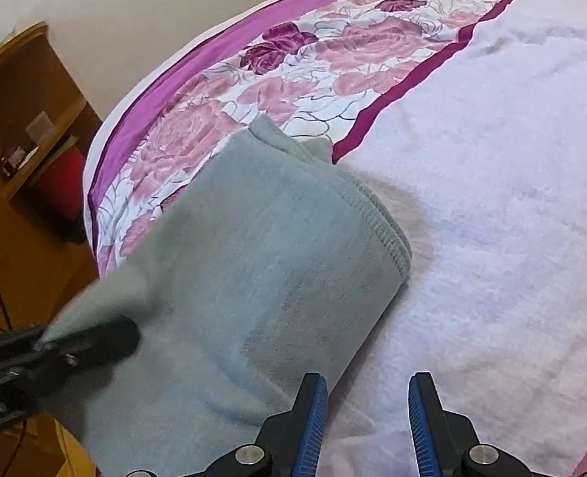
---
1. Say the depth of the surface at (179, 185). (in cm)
31.7 cm
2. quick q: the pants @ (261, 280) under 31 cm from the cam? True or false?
True
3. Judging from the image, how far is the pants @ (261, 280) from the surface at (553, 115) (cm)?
21.5 cm
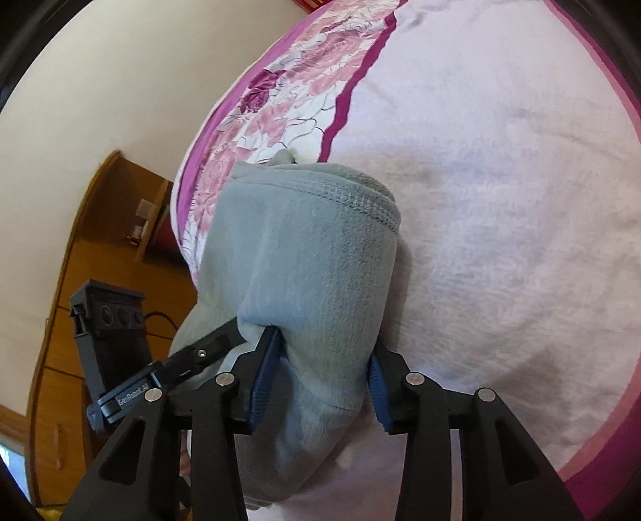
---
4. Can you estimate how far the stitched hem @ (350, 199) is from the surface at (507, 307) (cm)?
7.3 cm
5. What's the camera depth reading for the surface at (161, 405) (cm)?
5.7 cm
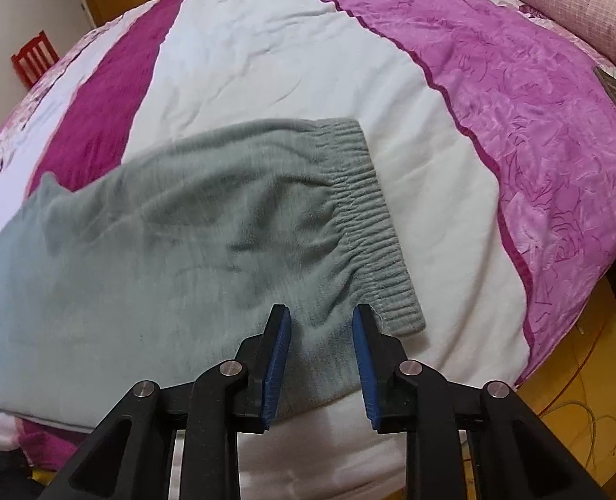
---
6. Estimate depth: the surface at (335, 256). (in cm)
13.1 cm
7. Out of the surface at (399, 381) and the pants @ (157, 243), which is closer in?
The surface at (399, 381)
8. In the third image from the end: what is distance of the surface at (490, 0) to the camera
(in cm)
35.3 cm
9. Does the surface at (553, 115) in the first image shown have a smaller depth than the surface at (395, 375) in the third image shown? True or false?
False
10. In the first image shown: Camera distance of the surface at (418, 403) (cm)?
9.2 cm
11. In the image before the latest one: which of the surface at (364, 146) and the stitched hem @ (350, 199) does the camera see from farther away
The surface at (364, 146)
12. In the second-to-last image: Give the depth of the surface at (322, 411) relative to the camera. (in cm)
9.2 cm
